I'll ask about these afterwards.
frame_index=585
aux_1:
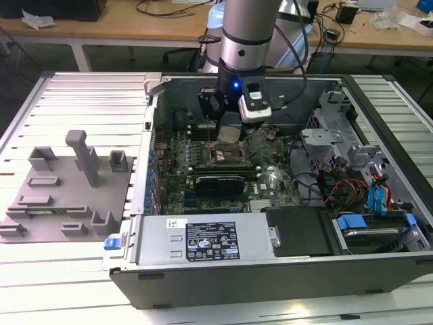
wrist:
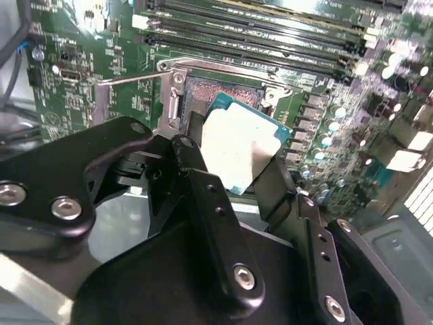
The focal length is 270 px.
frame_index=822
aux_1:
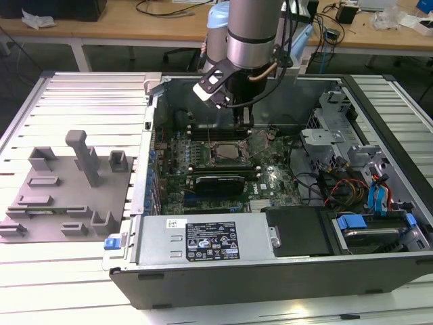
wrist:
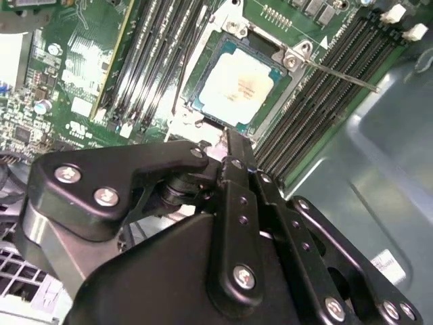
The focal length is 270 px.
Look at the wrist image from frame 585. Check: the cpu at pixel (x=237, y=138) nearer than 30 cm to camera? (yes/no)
Yes

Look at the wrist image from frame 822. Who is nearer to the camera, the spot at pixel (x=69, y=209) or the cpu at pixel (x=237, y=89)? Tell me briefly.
It's the spot at pixel (x=69, y=209).

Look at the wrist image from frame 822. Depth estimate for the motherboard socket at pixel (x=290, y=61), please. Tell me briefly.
It's 18.5 cm away.

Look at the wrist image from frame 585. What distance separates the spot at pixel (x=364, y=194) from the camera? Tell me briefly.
The depth is 24.8 cm.

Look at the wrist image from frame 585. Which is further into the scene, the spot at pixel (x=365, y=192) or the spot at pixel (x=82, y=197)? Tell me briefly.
The spot at pixel (x=365, y=192) is more distant.

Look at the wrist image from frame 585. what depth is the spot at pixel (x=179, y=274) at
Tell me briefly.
Its depth is about 6.3 cm.

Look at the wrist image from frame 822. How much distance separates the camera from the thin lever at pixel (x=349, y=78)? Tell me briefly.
It's 19.2 cm away.

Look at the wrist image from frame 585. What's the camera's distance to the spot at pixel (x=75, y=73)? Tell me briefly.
18.5 cm from the camera.

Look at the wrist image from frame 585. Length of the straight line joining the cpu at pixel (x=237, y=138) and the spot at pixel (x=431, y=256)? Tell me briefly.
It comes to 17.2 cm.

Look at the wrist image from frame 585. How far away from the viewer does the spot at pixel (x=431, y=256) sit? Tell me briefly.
19.1 cm.

